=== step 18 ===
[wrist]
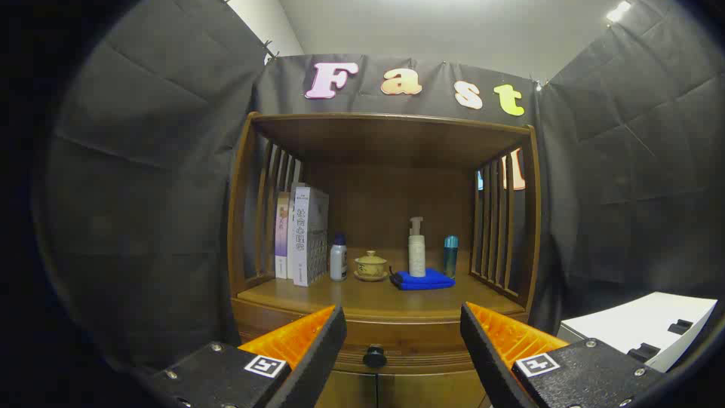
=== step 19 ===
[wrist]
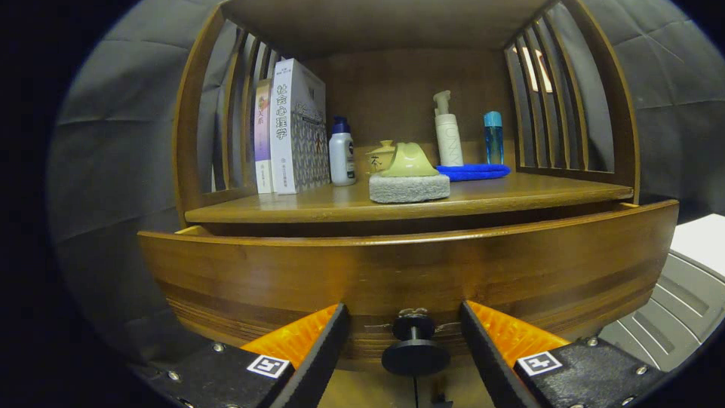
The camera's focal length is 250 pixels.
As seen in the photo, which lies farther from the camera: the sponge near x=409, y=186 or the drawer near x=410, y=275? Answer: The sponge is further.
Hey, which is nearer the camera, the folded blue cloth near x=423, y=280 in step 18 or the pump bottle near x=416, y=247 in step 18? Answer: The folded blue cloth, by the look of it.
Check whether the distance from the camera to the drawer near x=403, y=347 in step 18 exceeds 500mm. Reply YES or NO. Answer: NO
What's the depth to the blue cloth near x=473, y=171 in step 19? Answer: It's 354mm away.
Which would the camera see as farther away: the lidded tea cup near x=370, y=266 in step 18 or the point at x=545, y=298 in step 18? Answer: the point at x=545, y=298 in step 18
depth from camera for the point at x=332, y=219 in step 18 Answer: 739mm.
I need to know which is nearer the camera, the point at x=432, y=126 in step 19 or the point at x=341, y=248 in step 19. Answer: Closer: the point at x=341, y=248 in step 19
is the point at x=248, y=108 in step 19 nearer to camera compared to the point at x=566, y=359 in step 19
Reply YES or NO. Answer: NO
